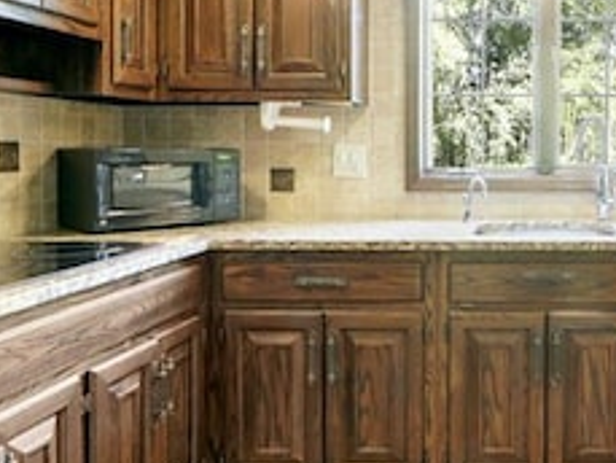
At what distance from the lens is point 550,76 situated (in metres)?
3.32

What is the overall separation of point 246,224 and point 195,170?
0.27 metres

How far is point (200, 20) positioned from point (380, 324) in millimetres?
1229

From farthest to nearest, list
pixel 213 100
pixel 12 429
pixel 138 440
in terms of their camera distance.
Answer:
pixel 213 100 → pixel 138 440 → pixel 12 429

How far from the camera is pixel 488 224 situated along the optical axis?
3196 millimetres

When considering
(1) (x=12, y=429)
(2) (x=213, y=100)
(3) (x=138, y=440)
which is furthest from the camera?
(2) (x=213, y=100)

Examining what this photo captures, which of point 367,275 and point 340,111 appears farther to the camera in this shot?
point 340,111

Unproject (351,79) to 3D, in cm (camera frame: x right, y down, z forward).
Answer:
(15, -52, 311)

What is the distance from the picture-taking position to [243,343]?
2.89 meters

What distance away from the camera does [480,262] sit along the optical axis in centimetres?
272

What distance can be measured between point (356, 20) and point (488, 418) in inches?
55.8

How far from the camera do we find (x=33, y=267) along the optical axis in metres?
2.21

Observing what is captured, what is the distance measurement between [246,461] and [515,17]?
1.86 meters

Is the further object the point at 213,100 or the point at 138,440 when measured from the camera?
the point at 213,100

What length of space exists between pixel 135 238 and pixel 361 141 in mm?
986

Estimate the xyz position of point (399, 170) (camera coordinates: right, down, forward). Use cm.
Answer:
(35, -23, 343)

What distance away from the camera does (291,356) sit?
113 inches

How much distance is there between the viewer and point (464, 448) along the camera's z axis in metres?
2.76

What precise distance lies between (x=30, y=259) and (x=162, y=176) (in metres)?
0.79

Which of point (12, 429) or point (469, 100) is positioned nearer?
point (12, 429)

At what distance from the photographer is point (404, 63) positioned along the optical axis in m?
3.40

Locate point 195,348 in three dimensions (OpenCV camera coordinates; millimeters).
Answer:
(-309, 340, 2813)

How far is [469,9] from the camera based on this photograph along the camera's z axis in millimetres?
3395
